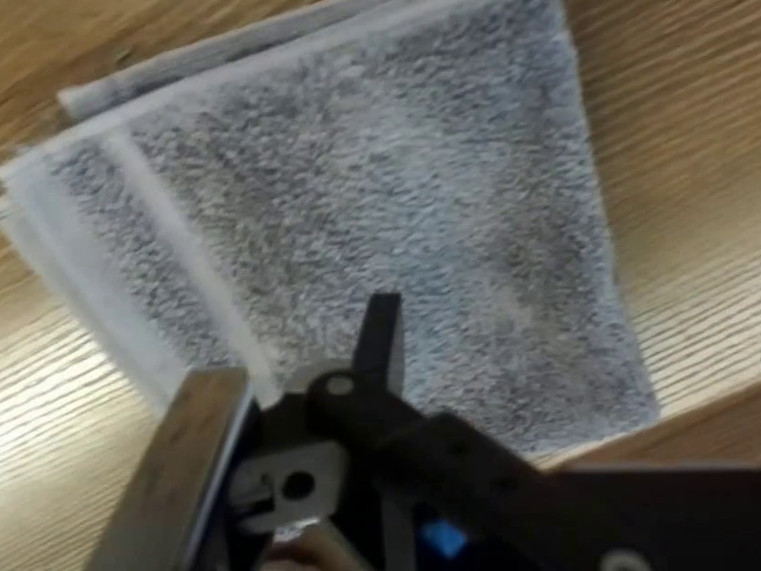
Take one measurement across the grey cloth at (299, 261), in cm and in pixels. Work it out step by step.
Physical size ~ 14.9 cm
Endpoints: (134, 306), (596, 182)
Size in the image = sqrt((596 - 134)**2 + (306 - 182)**2) = 478 px
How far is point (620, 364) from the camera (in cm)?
22.4
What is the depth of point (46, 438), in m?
0.256
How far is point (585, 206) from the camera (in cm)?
19.5
